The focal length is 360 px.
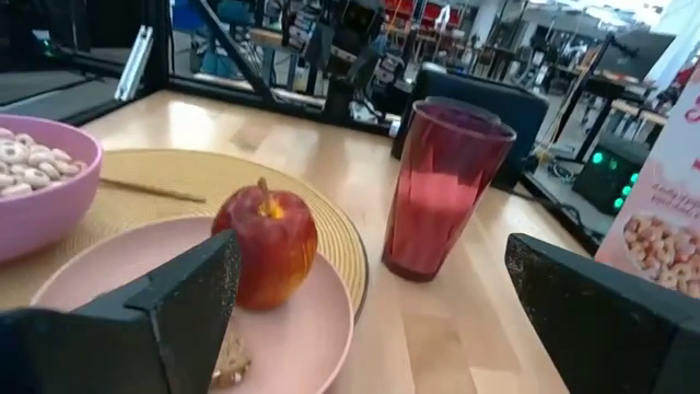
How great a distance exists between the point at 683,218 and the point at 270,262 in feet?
1.033

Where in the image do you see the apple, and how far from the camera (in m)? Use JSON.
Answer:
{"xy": [268, 246], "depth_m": 0.229}

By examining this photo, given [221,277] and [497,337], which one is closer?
[221,277]

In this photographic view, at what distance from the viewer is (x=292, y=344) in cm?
24.8

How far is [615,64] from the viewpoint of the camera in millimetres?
3463

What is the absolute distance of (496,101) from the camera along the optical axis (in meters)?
0.568

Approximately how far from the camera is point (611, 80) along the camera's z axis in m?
3.436

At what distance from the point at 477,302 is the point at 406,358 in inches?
4.46

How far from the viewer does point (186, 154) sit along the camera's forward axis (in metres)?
0.479

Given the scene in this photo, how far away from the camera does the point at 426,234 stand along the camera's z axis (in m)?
0.324

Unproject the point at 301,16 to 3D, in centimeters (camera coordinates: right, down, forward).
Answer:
(-6.6, -26.2, 52.0)

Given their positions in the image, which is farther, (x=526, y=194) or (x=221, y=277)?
(x=526, y=194)

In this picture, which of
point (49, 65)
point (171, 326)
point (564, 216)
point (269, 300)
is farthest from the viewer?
point (49, 65)

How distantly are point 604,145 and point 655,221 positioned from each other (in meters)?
3.545

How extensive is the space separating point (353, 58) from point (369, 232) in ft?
0.912

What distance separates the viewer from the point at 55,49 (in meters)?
0.682

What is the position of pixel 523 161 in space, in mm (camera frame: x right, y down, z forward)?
(302, -58, 603)

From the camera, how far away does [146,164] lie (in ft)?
1.419
